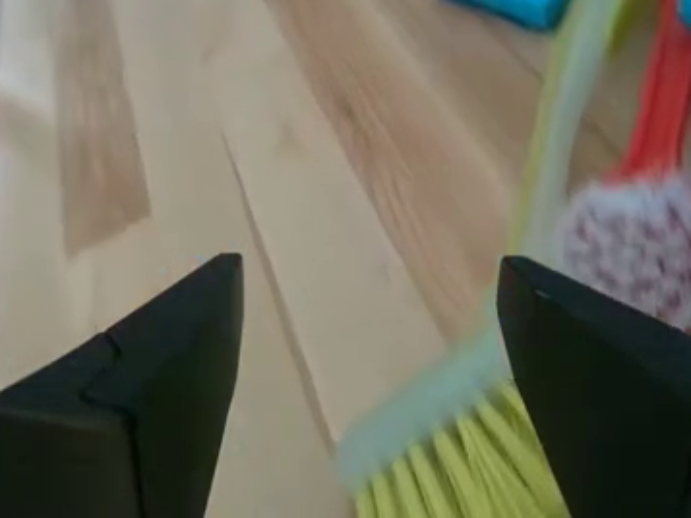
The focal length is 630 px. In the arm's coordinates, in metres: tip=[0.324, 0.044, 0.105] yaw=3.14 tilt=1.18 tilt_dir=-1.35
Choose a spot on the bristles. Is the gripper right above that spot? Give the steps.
Bristles: at (455, 445)
Spot straight below the gripper: (482, 411)
Gap right in the picture ≈ -0.009 m
Gap up in the picture ≈ -0.007 m
Picture right, in the arm's axes = (cos(yaw), sin(yaw)) = (cos(3.14), sin(3.14)) = (-1.000, 0.002)
Picture up, in the arm's axes = (-sin(yaw), cos(yaw)) = (-0.002, -1.000)
Move = gap right × picture right + gap up × picture up = -0.009 × (-1.000, 0.002) + (-0.007) × (-0.002, -1.000) = (0.009, 0.007) m
Goal = tip + move = (0.324, 0.044) + (0.009, 0.007) = (0.333, 0.051) m
Distance to move = √(0.009² + 0.007²) = 0.011 m
Lined up (within 0.02 m)? 0.011 < 0.02, so yes
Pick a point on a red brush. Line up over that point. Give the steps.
Red brush: at (645, 227)
Spot straight below the gripper: (482, 411)
Gap right in the picture ≈ 0.049 m
Gap up in the picture ≈ 0.029 m
Picture right, in the arm's axes = (cos(yaw), sin(yaw)) = (cos(3.14), sin(3.14)) = (-1.000, 0.002)
Picture up, in the arm's axes = (-sin(yaw), cos(yaw)) = (-0.002, -1.000)
Move = gap right × picture right + gap up × picture up = 0.049 × (-1.000, 0.002) + 0.029 × (-0.002, -1.000) = (-0.049, -0.029) m
Goal = tip + move = (0.324, 0.044) + (-0.049, -0.029) = (0.275, 0.015) m
Distance to move = √((-0.049)² + (-0.029)²) = 0.057 m
Lined up before the move (within 0.02 m)? 0.057 ≥ 0.02, so no
